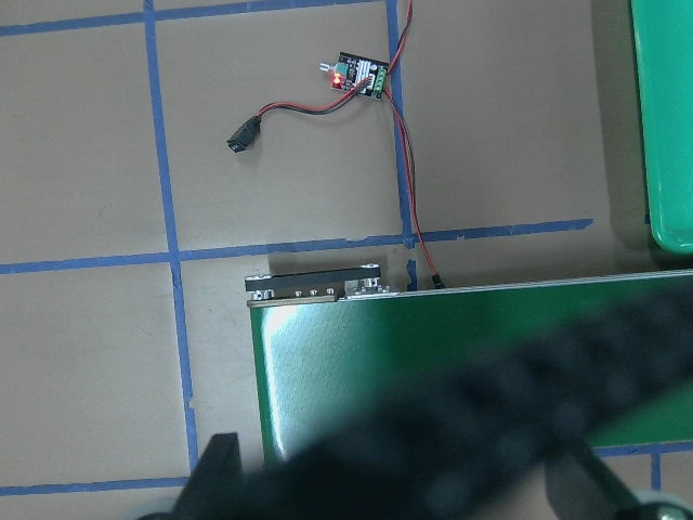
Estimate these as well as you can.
The image puts pixel 667,93 at a depth of 490 mm.
Judging by eye, pixel 422,210 is 504 mm from the camera.
Pixel 363,139 and pixel 455,101 are 98 mm apart.
As the crow flies, pixel 160,371 to pixel 422,210 is 315 mm.
